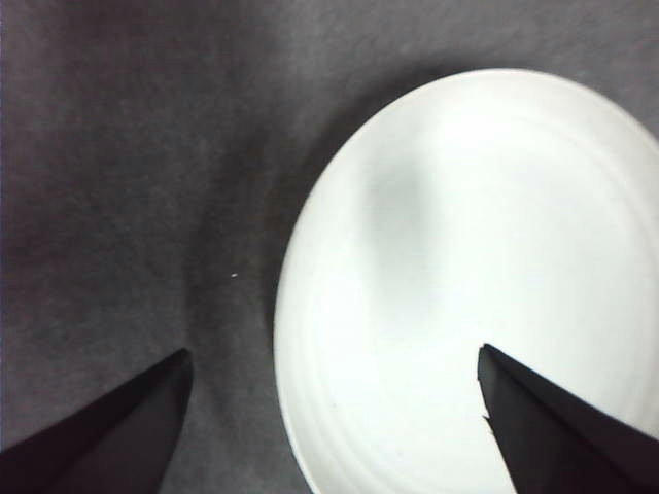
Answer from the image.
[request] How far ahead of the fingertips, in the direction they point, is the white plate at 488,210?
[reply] The white plate: 3.9 inches.
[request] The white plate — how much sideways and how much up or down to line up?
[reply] Adjust 2.6 inches right and 0.5 inches up.
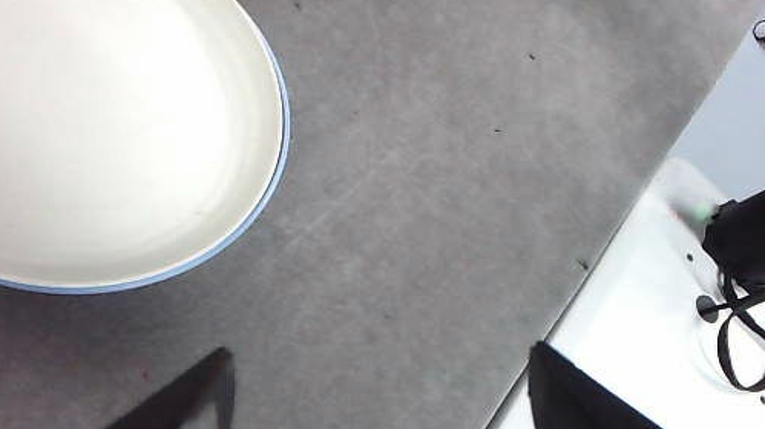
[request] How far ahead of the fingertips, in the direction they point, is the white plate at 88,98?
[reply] The white plate: 8.0 inches.
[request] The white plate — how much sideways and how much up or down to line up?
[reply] Adjust 5.2 inches left and 0.1 inches up.
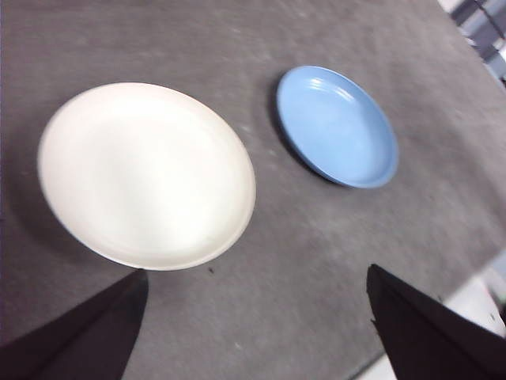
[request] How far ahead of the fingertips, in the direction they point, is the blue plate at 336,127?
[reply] The blue plate at 336,127: 17.0 inches.
